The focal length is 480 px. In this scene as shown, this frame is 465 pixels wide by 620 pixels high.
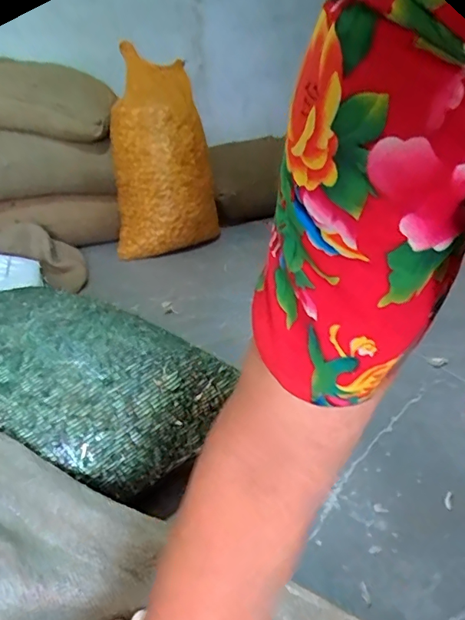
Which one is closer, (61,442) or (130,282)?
(61,442)

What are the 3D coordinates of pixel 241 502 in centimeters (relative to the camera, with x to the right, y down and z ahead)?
(0.6, 12.1, 30.2)

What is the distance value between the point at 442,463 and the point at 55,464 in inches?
19.74

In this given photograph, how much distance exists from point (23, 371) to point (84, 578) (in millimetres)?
235

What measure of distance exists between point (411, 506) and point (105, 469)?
0.37 metres

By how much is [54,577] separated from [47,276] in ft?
2.90

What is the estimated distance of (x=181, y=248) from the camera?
1418 millimetres

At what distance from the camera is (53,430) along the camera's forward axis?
529mm

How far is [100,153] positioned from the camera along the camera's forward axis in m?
1.27

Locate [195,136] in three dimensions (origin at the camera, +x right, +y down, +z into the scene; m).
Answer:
(-0.104, -0.484, 1.346)

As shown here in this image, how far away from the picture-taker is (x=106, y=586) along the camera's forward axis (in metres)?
0.48

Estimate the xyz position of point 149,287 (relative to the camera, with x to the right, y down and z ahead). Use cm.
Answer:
(-20.7, -5.6, 119.9)

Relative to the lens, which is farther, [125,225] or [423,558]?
[125,225]

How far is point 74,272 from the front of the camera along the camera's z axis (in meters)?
1.30

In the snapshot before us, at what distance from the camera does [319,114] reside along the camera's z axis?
21.0 centimetres

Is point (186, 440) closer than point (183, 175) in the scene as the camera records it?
Yes

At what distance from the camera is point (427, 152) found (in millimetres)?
191

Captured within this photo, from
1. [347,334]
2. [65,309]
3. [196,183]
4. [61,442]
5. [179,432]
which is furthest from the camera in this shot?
[196,183]

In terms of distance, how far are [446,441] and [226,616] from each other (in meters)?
0.51

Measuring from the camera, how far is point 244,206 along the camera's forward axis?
158.3 cm

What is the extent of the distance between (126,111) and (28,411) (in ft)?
3.14

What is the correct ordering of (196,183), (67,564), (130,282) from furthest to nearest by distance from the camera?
(196,183) > (130,282) > (67,564)

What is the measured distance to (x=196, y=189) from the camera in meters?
1.36
